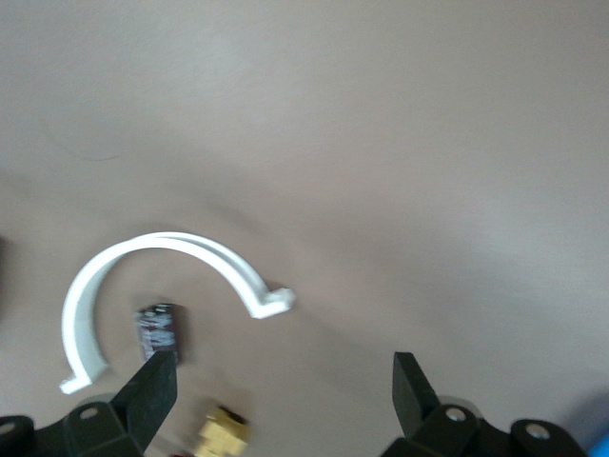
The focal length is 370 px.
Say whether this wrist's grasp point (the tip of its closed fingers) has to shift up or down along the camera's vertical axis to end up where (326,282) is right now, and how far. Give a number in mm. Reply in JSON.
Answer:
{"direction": "up", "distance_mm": 24}

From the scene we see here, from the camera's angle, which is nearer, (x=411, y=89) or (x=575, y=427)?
(x=411, y=89)

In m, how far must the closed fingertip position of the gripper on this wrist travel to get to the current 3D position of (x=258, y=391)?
0.166

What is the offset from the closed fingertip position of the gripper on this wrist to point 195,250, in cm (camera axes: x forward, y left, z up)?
(9.8, 6.9, 4.9)

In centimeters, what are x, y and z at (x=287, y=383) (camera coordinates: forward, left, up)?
(30.7, 1.6, -12.6)

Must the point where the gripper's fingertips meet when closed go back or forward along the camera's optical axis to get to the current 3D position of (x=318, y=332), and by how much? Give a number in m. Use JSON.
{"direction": "forward", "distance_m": 0.132}

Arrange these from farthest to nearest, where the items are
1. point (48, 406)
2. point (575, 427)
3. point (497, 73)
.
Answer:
point (48, 406), point (575, 427), point (497, 73)

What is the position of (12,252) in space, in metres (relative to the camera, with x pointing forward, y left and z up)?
(0.296, 0.238, -0.016)

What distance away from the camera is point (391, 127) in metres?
0.261

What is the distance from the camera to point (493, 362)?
29.5 centimetres

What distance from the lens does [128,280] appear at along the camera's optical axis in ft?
0.970

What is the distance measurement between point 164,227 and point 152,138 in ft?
0.218

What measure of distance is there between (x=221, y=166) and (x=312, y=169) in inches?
2.66

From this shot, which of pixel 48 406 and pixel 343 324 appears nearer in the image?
pixel 343 324

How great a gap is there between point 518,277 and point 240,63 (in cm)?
25.8

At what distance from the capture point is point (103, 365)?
0.311 metres

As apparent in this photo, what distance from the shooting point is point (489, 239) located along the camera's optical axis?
0.274 meters

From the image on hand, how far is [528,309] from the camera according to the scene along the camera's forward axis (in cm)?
28.4

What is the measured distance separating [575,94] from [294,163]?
0.651 feet

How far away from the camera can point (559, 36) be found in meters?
0.243

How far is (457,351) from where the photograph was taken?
11.58 inches

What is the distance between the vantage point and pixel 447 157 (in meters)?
0.263

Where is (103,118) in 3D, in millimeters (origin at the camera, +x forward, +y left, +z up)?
(269, 150, 84)

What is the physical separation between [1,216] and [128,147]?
4.81 inches

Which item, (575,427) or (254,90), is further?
(575,427)

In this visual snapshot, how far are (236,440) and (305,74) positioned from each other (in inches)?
11.22

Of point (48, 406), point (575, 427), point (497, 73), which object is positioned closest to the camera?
point (497, 73)
